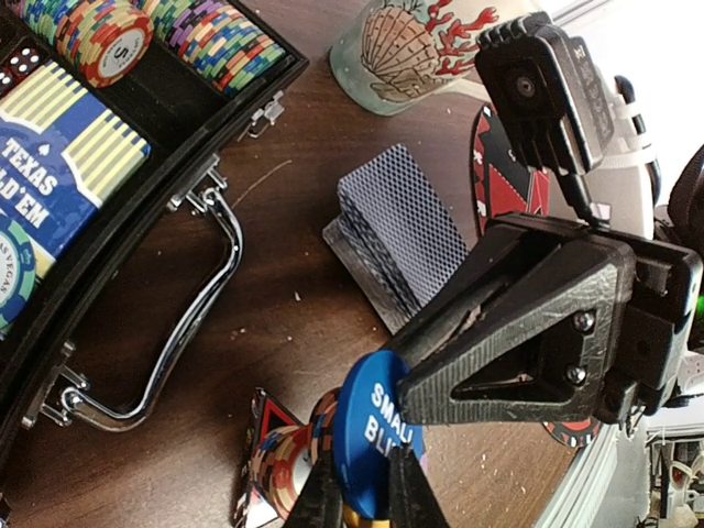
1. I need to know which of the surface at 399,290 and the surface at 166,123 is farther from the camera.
the surface at 399,290
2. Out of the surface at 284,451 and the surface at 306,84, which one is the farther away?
the surface at 306,84
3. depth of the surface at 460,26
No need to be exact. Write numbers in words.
seventeen centimetres
